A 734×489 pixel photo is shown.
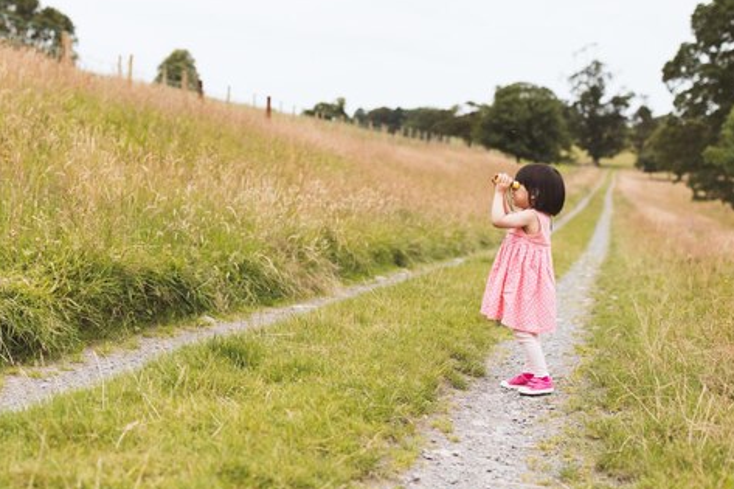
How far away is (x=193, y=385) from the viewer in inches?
165

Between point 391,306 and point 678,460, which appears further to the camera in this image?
point 391,306

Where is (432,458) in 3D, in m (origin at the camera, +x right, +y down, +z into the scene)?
(0.38, 1.25, 3.81)

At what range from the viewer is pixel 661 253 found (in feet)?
44.7

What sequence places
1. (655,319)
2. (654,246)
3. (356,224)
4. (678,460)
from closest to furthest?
1. (678,460)
2. (655,319)
3. (356,224)
4. (654,246)

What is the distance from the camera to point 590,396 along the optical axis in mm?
5034

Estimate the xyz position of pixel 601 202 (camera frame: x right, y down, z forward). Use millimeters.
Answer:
(15751, -2860, 43604)

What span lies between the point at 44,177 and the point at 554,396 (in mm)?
6071

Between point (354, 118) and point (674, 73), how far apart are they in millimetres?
15482

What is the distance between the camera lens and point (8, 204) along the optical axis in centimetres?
625

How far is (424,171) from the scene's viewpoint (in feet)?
72.8

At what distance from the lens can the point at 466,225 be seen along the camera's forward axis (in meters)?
15.8

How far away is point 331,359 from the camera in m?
4.96

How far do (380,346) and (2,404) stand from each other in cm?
285

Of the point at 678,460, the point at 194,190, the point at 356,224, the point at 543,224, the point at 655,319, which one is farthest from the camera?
the point at 356,224

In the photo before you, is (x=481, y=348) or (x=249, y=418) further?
(x=481, y=348)

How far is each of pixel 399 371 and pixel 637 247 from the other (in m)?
14.0

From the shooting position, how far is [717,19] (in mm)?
27409

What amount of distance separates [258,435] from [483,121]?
7190cm

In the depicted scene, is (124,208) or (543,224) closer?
(543,224)

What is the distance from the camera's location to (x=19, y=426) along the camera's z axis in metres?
3.40

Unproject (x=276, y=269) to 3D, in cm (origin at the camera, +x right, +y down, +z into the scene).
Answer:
(-112, 31, 790)

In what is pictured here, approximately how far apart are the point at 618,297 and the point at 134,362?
7.45 meters
